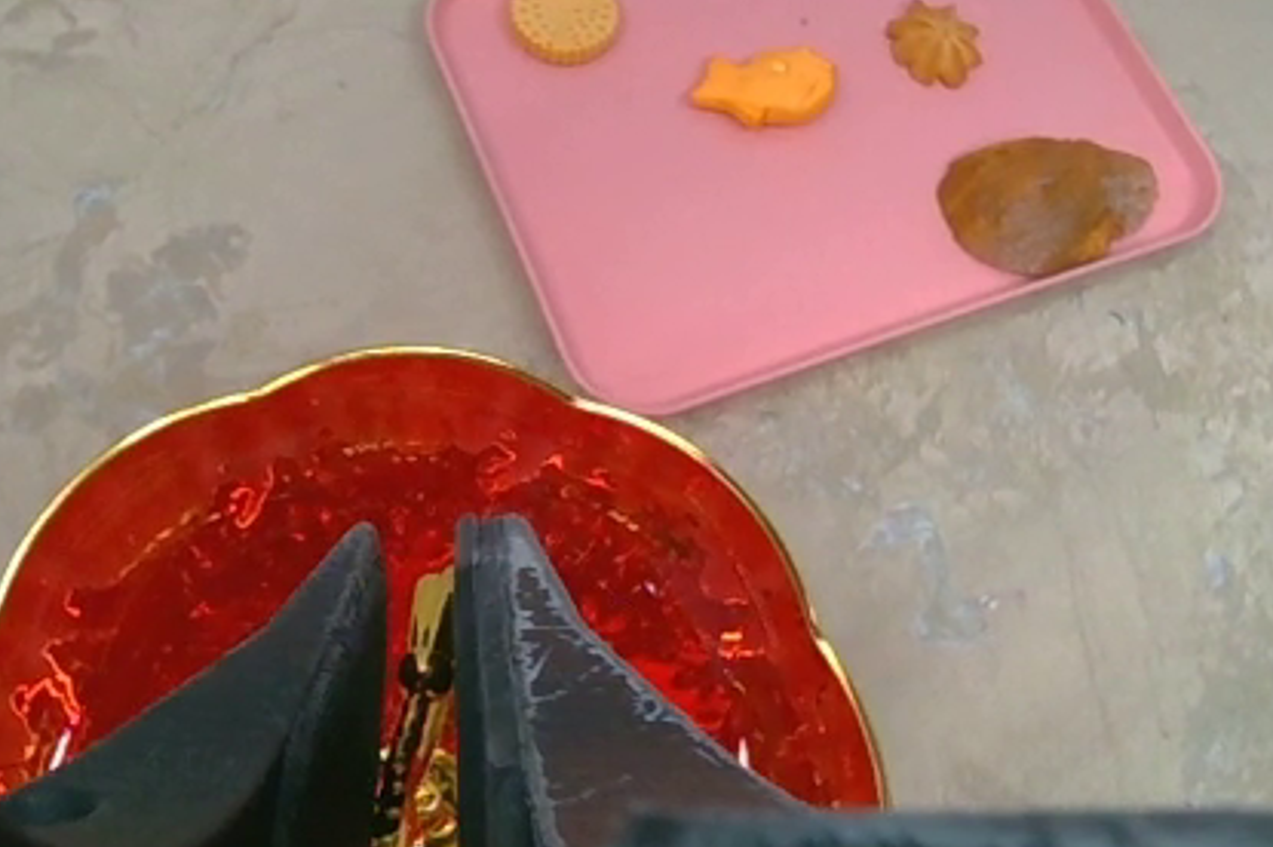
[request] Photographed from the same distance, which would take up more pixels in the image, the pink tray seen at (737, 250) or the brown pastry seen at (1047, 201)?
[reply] the pink tray
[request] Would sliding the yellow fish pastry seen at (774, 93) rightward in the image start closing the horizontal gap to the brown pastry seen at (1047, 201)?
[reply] yes
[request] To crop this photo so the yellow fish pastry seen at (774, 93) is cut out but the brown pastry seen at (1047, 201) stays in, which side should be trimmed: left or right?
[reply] left
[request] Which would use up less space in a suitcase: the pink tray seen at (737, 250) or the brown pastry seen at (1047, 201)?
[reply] the brown pastry
